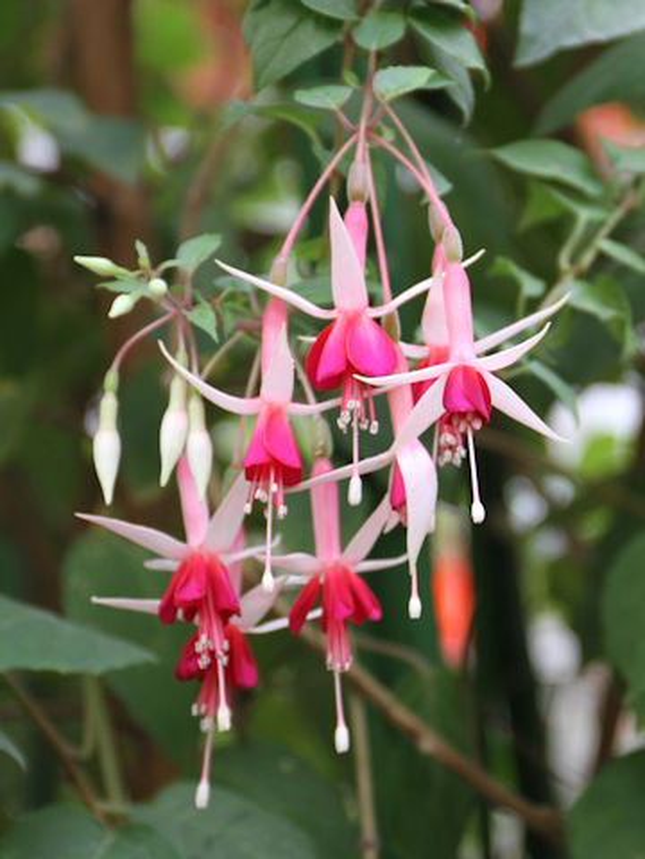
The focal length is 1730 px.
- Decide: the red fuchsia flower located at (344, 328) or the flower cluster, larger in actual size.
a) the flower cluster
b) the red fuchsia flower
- a)
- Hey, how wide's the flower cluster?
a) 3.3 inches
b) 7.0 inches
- a)
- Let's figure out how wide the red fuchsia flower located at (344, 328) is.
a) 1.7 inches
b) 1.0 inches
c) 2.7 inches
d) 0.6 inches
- a)
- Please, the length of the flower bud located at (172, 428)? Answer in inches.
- 1.1 inches
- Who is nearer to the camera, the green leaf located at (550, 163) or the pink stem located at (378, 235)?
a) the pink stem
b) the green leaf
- a)
